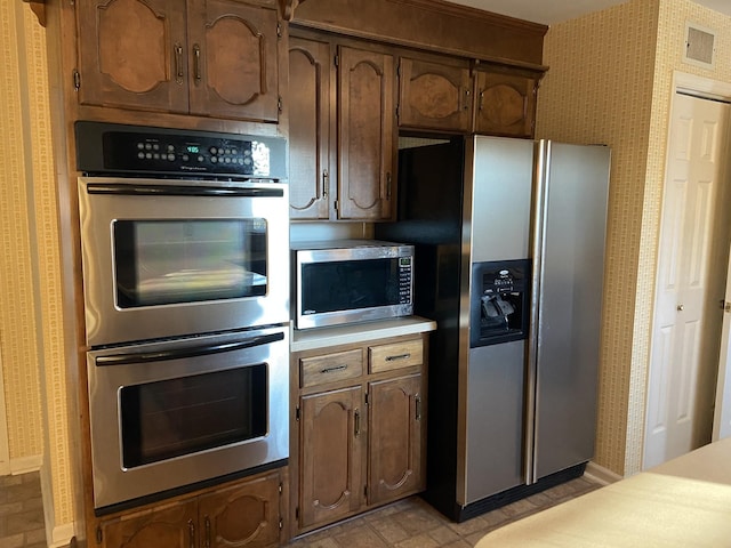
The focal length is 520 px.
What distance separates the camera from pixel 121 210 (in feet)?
5.61

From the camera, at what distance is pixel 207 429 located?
199 cm

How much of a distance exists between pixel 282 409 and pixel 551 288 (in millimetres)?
1469

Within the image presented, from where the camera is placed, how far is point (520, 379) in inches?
104

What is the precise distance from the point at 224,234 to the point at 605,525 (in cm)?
150

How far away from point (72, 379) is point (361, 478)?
1.35 metres

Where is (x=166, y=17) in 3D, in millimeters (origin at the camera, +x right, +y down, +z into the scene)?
(-677, -871, 1774)

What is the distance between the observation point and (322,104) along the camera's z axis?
2.49 metres

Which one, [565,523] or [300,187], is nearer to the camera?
[565,523]

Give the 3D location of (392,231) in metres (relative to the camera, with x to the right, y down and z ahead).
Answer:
(0.15, -0.24, 2.88)

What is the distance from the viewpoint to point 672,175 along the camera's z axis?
9.21 feet

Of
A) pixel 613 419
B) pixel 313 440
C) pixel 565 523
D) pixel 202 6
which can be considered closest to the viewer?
pixel 565 523

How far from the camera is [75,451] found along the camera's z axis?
2.01 metres

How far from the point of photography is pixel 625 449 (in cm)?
286

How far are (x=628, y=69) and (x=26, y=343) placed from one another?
3.67 m

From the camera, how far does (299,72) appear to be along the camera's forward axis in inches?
95.3

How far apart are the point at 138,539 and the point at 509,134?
109 inches

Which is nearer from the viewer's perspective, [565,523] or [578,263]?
[565,523]

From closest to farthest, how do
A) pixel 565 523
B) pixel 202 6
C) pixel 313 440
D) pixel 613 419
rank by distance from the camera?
pixel 565 523
pixel 202 6
pixel 313 440
pixel 613 419

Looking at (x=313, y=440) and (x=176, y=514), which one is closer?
(x=176, y=514)

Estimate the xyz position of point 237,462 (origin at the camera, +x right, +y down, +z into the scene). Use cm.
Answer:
(-50, 74, 205)

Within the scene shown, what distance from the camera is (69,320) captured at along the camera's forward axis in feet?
6.20

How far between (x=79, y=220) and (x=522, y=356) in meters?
2.04
